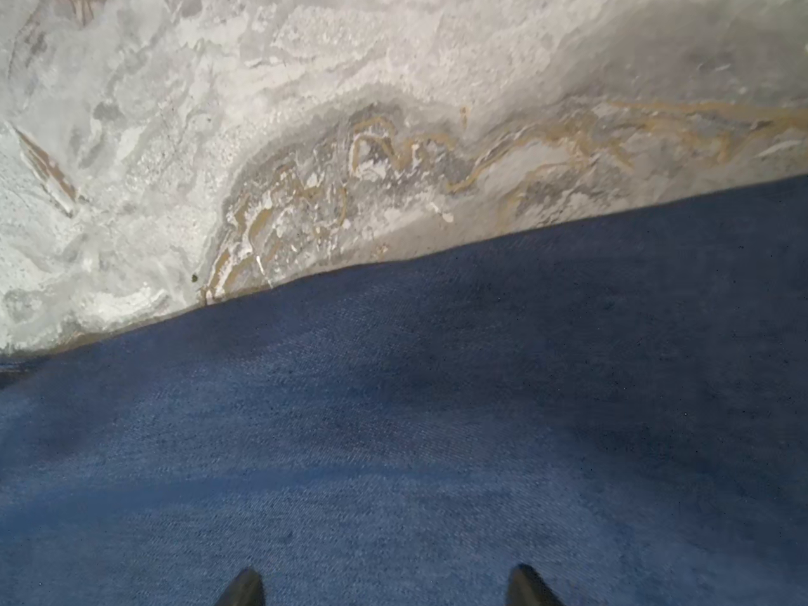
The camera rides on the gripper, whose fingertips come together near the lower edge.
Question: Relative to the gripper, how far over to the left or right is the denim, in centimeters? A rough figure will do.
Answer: Right 4cm

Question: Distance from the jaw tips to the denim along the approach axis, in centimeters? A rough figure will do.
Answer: Approximately 6cm

